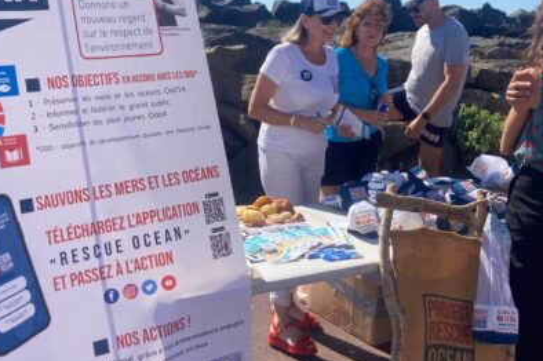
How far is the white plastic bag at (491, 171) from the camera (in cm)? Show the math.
Edge pixels: (468, 170), (513, 170)
True size ≈ 24.6 cm
Size in pixels = 513 − 468 = 45 px
Focal length ≈ 660 px
Distance = focal length × true size / size in pixels = 660 × 24.6 / 45 = 360.8 cm
